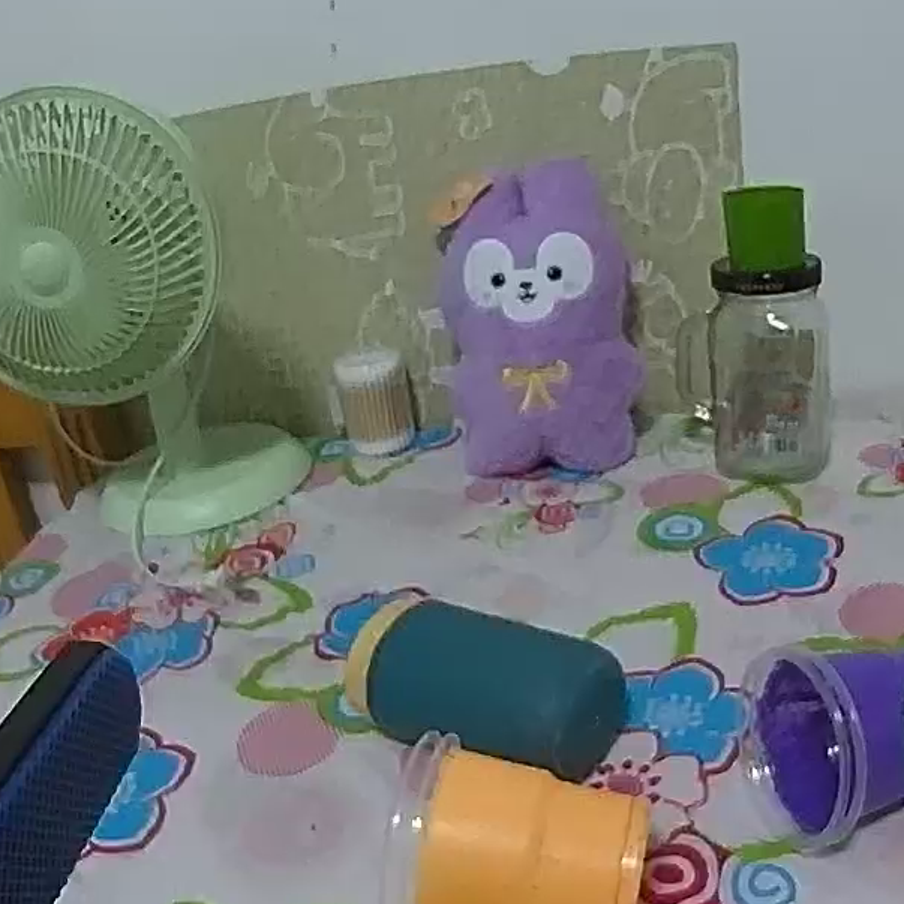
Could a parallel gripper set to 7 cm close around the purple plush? no
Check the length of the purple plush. roughly 21.6 cm
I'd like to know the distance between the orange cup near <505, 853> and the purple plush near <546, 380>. roughly 39.4 cm
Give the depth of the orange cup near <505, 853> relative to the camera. roughly 26.1 cm
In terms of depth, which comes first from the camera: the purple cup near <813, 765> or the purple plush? the purple cup
